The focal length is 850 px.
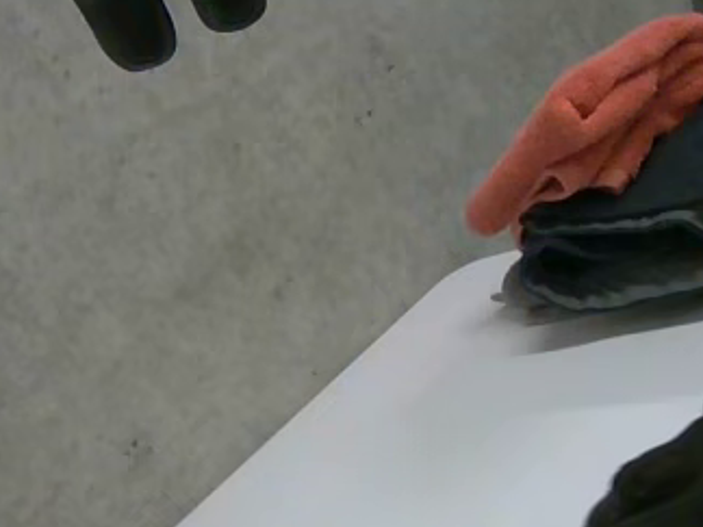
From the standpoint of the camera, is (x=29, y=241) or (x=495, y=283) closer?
(x=29, y=241)

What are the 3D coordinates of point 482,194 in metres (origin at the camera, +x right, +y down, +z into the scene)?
(0.099, -0.052, 0.632)

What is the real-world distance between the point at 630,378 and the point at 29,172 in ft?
1.644

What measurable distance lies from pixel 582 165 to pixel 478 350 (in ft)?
0.722

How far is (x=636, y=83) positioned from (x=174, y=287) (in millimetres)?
443

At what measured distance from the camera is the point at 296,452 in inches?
29.68

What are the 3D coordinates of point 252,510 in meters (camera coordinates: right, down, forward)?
(-0.075, 0.193, 0.685)

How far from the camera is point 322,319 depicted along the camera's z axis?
0.890m

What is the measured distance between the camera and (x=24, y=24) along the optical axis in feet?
2.461

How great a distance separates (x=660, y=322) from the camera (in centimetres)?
59.2

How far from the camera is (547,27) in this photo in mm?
1263

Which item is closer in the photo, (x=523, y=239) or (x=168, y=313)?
(x=523, y=239)

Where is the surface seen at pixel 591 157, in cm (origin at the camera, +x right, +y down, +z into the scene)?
(16.5, -7.3, 56.9)

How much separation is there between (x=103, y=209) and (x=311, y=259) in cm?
21.9

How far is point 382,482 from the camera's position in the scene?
600mm

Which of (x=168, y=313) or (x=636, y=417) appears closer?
(x=636, y=417)

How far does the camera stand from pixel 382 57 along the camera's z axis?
101.8cm

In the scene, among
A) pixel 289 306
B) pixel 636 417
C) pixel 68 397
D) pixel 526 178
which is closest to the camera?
pixel 636 417

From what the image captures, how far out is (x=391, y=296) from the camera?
0.957 meters

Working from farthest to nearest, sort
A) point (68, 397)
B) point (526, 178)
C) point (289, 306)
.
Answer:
point (289, 306), point (68, 397), point (526, 178)

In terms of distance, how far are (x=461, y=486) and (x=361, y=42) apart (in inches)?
24.15

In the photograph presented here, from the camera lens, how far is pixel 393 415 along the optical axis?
0.702 m

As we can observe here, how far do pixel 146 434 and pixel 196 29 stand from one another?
38.8 cm
